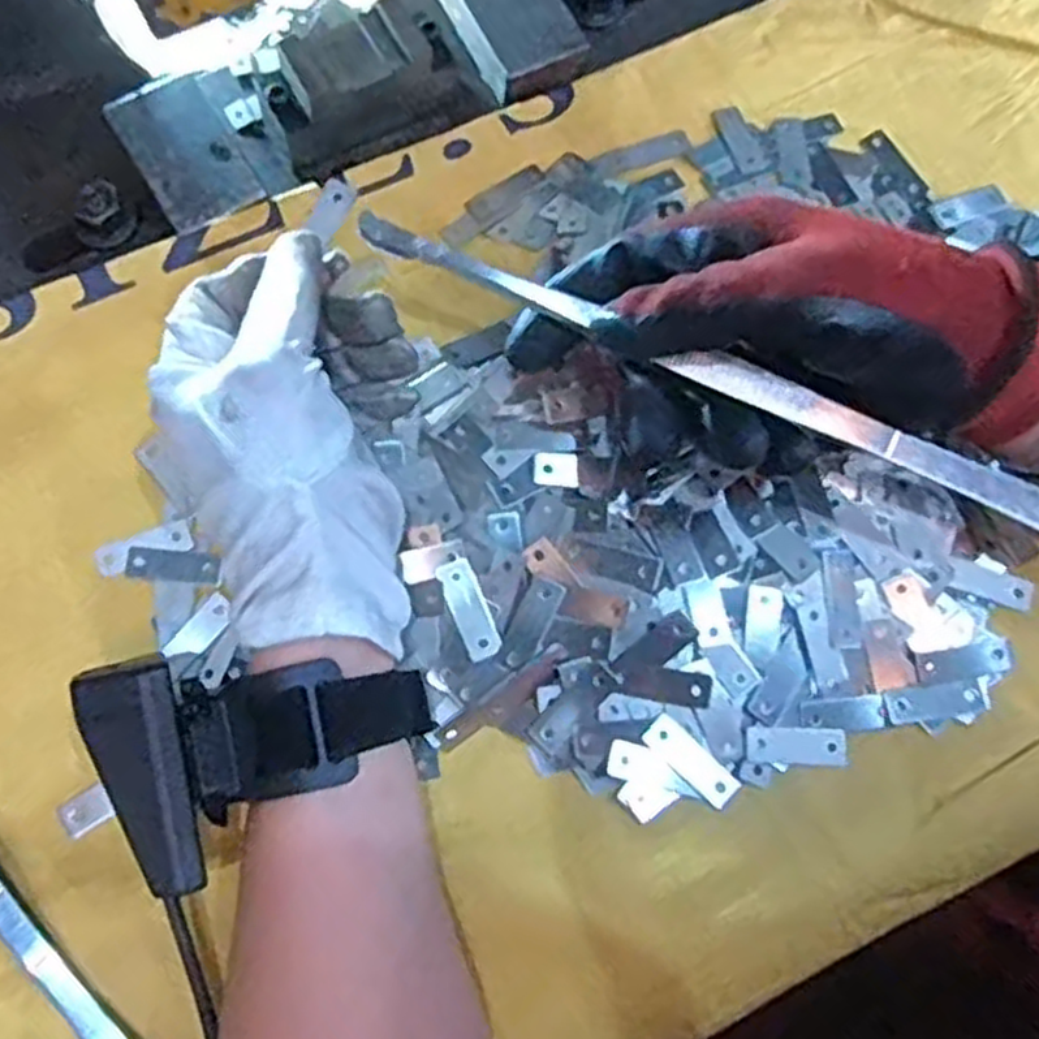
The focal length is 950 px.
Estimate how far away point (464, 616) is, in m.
0.338
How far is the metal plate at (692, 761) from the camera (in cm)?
32.8
